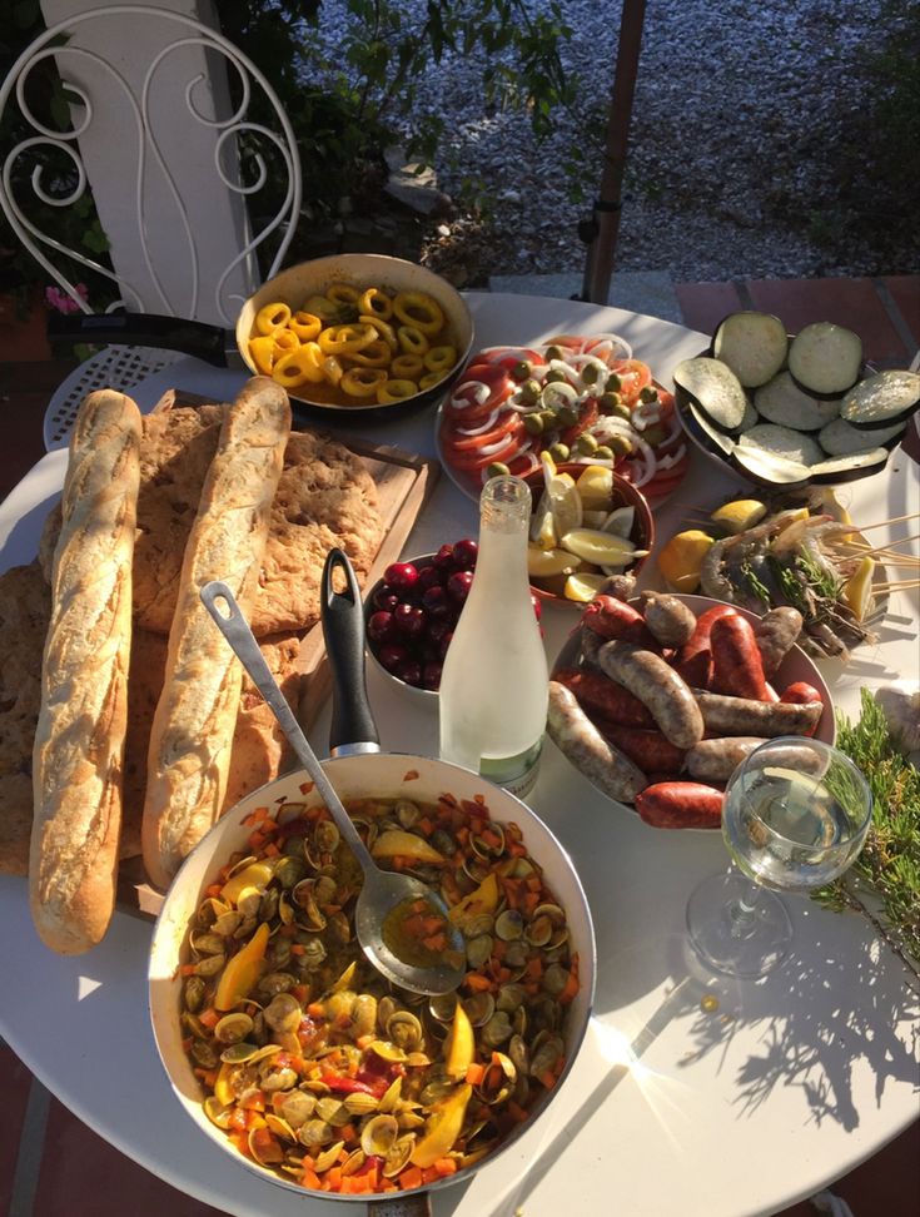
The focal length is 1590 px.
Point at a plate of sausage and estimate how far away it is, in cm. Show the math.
Location: (680, 700)
Edges: (547, 725), (820, 675)
Span in pixels = sqrt((820 - 547)^2 + (725 - 675)^2) = 278 px
True span: about 23.3 cm
Distance = focal length * true span / span in pixels = 1590 * 23.3 / 278 = 133.3 cm
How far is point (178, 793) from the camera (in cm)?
128.2
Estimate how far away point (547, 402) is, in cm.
162.7
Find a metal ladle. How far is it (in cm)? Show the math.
Location: (377, 880)
Edges: (208, 584), (437, 989)
Span in pixels = sqrt((437 - 208)^2 + (989 - 584)^2) = 465 px
True span: about 35.4 cm
Distance = focal length * true span / span in pixels = 1590 * 35.4 / 465 = 121.0 cm
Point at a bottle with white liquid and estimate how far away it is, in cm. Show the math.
Location: (498, 652)
Edges: (493, 780), (503, 475)
Span in pixels = sqrt((503 - 493)^2 + (780 - 475)^2) = 305 px
True span: about 24.8 cm
Distance = focal length * true span / span in pixels = 1590 * 24.8 / 305 = 129.3 cm
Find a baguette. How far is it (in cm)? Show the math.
Location: (84, 680)
Edges: (64, 950), (109, 390)
Span in pixels = sqrt((109 - 64)^2 + (950 - 390)^2) = 562 px
True span: about 46.7 cm
Distance = focal length * true span / span in pixels = 1590 * 46.7 / 562 = 132.1 cm
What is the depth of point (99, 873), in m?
1.248
